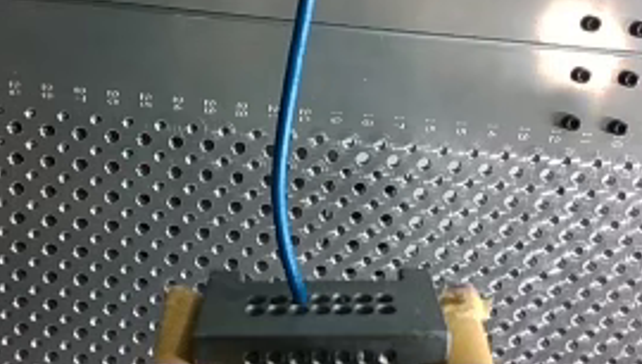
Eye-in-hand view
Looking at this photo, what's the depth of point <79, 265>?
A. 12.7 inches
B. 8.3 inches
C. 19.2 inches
C
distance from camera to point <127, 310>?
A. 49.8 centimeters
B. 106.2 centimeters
A
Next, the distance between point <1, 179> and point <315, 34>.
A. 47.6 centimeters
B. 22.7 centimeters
B
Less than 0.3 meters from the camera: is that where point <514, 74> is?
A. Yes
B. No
B
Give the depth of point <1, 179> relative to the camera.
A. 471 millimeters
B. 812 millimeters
A
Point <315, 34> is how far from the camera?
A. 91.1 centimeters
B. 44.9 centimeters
B
